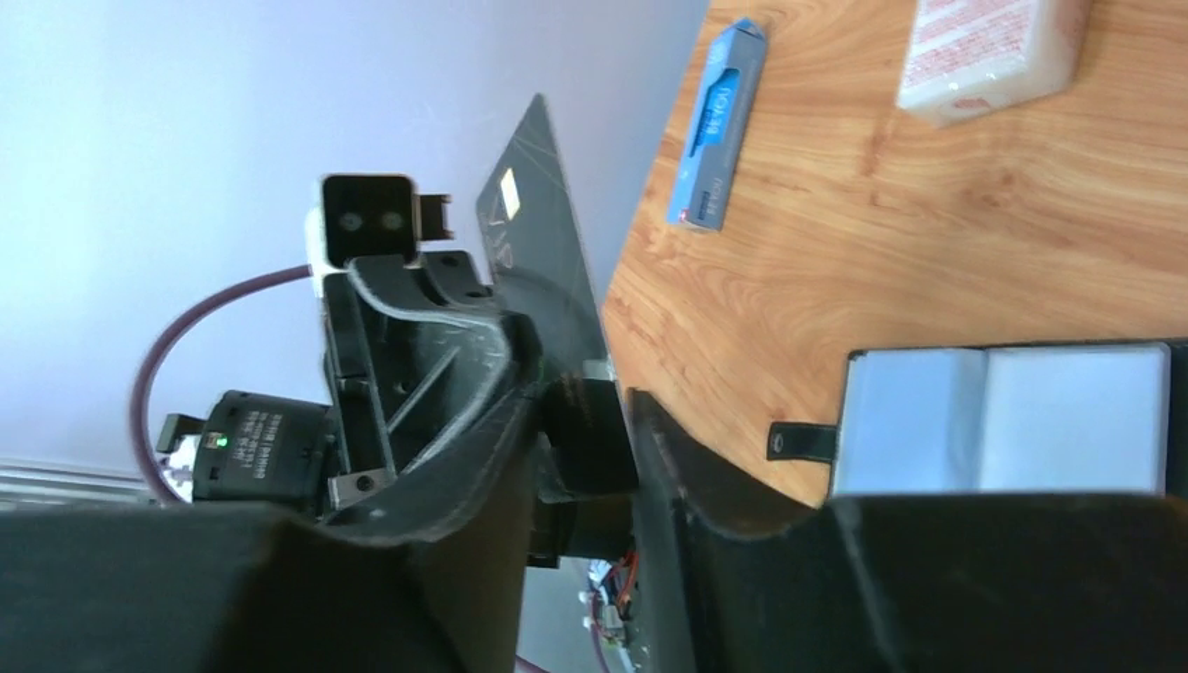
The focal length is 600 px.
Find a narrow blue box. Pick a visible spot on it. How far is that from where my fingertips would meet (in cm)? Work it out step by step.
Where the fingertips would meet: pixel (563, 406), depth: about 14.9 cm
Narrow blue box: pixel (736, 56), depth: about 47.7 cm
Ahead = object depth - fingertip depth = 47.7 - 14.9 = 32.8 cm
Right of the fingertips: about 12.4 cm
Down from the fingertips: about -23.8 cm
Distance = sqrt(ahead^2 + right^2 + down^2) = sqrt(32.8^2 + 12.4^2 + (-23.8)^2) = 42.4 cm
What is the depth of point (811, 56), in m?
0.426
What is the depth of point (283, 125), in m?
0.596
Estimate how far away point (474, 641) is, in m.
0.070
